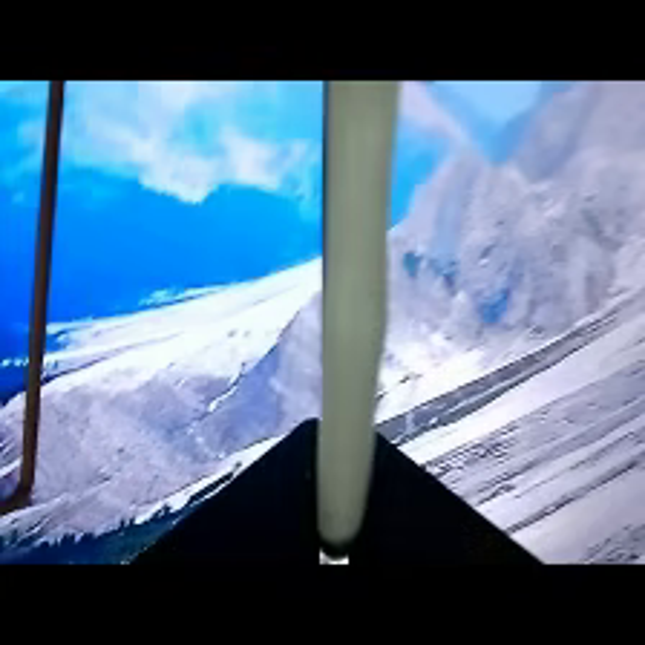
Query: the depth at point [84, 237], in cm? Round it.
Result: The depth is 37 centimetres.
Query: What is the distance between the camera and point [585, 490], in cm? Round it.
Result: 40 centimetres or so.
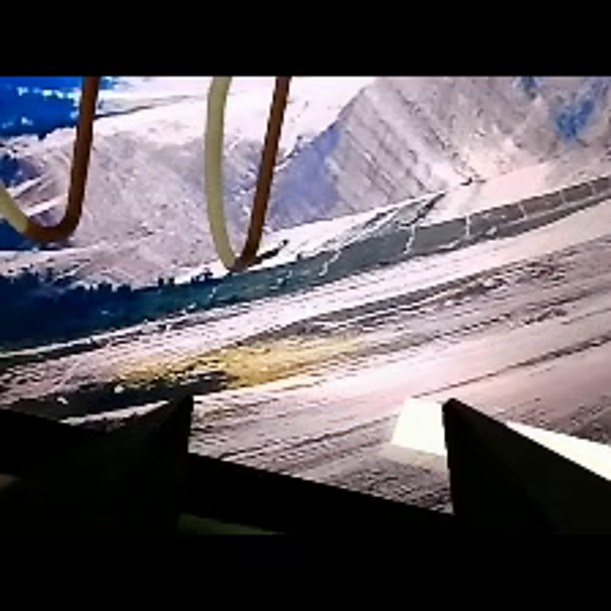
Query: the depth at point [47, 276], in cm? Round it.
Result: The depth is 35 centimetres.
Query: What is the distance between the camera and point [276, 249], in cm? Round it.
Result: 36 centimetres or so.
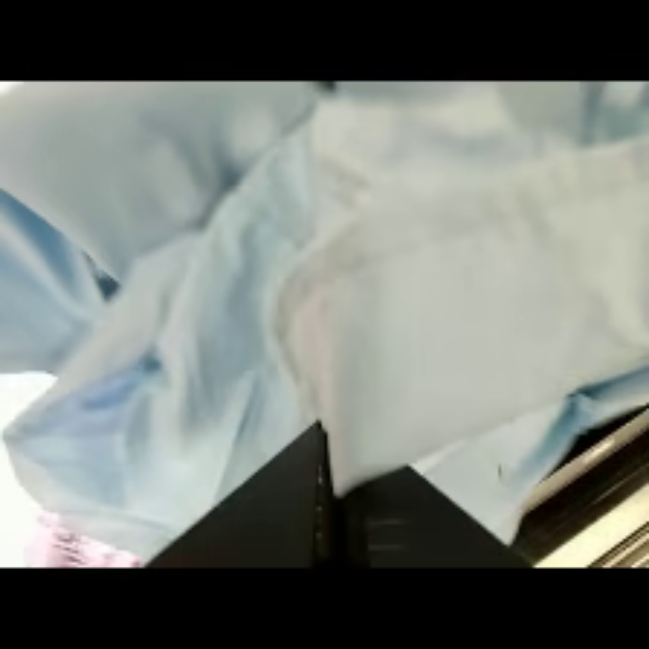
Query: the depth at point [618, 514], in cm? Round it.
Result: The depth is 43 centimetres.
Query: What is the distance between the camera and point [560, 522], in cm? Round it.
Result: 42 centimetres or so.
